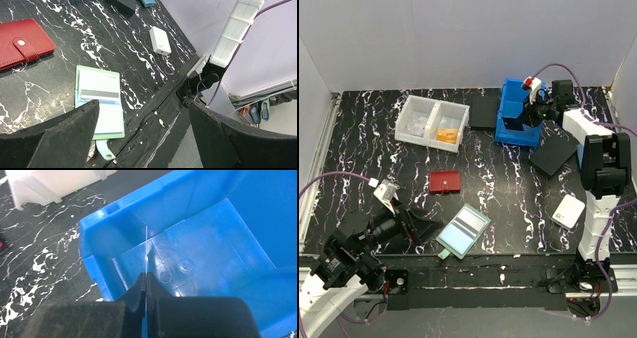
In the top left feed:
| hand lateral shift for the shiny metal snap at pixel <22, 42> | left 213 mm |
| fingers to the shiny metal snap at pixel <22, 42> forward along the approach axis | 141 mm |
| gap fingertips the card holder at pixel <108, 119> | 193 mm |
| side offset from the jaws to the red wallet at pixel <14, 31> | left 229 mm |
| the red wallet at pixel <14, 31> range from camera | 263 mm |
